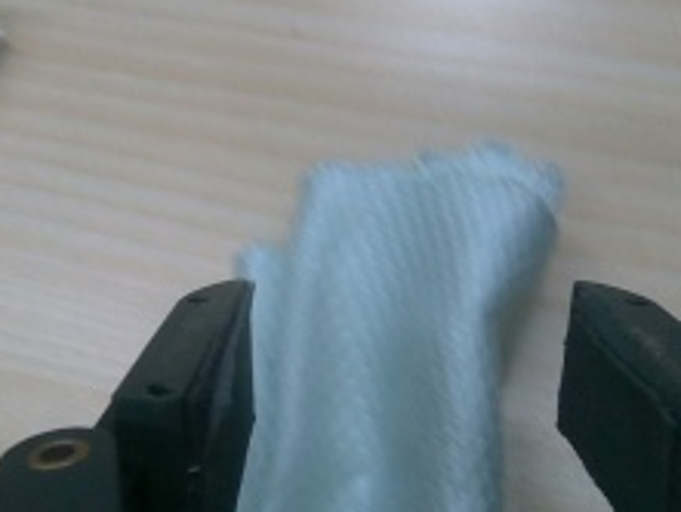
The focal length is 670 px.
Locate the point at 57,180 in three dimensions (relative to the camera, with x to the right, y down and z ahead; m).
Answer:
(-0.073, -0.019, 0.174)

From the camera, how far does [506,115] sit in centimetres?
17.1

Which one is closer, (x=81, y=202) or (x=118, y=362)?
(x=118, y=362)

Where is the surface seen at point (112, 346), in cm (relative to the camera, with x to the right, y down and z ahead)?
(-5.1, 2.1, 15.1)

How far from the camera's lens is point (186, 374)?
7.2 centimetres

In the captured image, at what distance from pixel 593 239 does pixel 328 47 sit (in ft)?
0.290

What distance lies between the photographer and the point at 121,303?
15.6cm

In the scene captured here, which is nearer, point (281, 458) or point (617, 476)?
point (617, 476)

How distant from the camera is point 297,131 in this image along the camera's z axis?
175 millimetres

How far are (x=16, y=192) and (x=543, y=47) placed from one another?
5.64 inches

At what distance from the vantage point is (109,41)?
7.71 inches

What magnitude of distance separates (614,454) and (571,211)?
0.283ft

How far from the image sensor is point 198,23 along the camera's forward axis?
0.196 m

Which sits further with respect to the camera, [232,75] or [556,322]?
[232,75]

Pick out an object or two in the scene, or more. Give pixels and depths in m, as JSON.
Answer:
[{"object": "cloth", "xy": [389, 377], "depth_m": 0.128}]

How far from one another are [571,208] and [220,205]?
0.276 feet

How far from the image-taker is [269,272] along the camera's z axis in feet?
0.483

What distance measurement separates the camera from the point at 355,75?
18.2 centimetres
